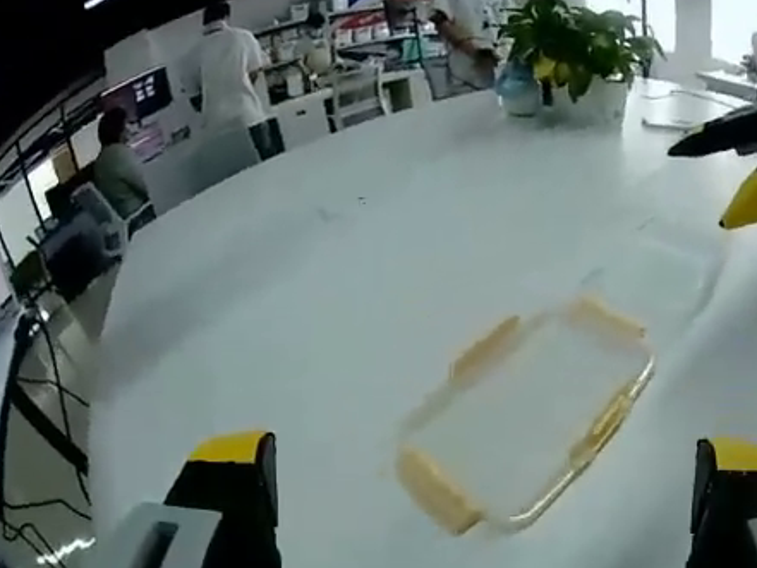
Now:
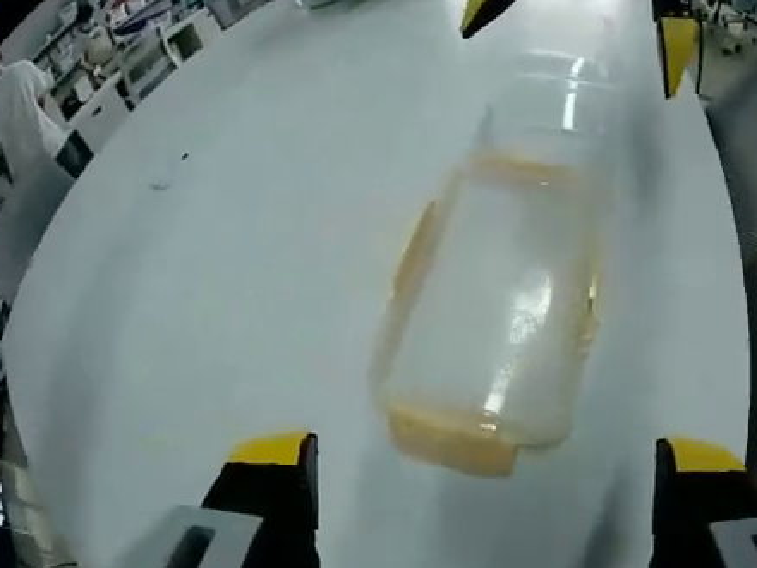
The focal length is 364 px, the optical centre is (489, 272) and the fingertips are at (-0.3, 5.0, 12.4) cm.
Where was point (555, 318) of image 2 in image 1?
[566, 439]
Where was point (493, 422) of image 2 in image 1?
[468, 488]
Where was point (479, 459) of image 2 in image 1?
[447, 511]
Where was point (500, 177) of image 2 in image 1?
[585, 322]
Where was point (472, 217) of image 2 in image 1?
[548, 346]
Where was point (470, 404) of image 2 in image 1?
[461, 470]
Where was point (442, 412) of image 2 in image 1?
[439, 467]
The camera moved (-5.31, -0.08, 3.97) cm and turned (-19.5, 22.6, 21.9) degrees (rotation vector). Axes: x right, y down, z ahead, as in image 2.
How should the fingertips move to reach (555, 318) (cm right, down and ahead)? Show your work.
Match in image 1: (566, 439)
Lens distortion: too large to triangulate
Depth by eye ≈ 19.8 cm
Right of the camera = (x − centre x) × depth ÷ focal length = (555 − 489) × 19.8 ÷ 364 = 3.6 cm
Down from the camera = (y − centre y) × depth ÷ focal length = (318 − 272) × 19.8 ÷ 364 = 2.5 cm
Offset = (right, down, depth) − fingertips = (3.6, 2.5, 19.8) − (-0.3, 5.0, 12.4) = (3.9, -2.5, 7.4) cm
Between the fingers? no
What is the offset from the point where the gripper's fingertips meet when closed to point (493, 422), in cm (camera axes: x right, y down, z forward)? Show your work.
Match in image 1: (468, 488)
Lens distortion: too large to triangulate
Depth by eye ≈ 17.0 cm
Right of the camera ≈ 0.2 cm
Down from the camera ≈ 7.5 cm
Offset = (right, down, depth) − fingertips = (0.2, 7.5, 17.0) − (-0.3, 5.0, 12.4) = (0.5, 2.5, 4.6) cm
Between the fingers? no
